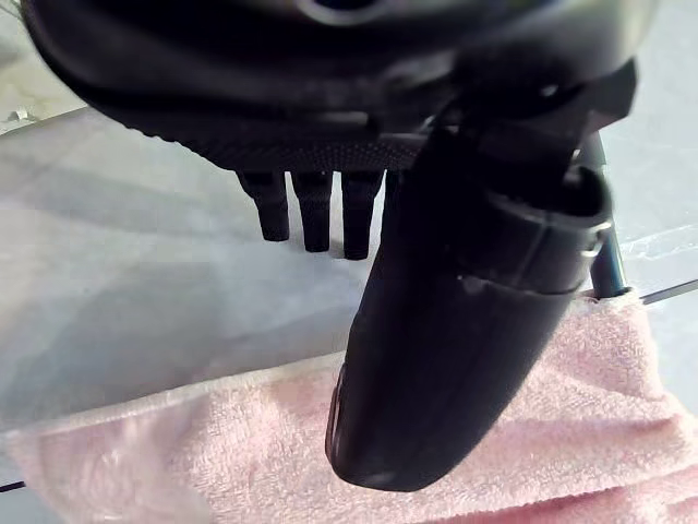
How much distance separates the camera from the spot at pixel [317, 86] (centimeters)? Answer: 5
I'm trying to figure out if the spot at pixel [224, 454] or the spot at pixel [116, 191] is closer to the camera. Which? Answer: spot at pixel [224, 454]
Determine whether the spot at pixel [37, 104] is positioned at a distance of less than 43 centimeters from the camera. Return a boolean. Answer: True
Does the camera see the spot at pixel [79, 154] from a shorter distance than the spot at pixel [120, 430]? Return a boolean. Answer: False
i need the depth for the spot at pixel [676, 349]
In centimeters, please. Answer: 22
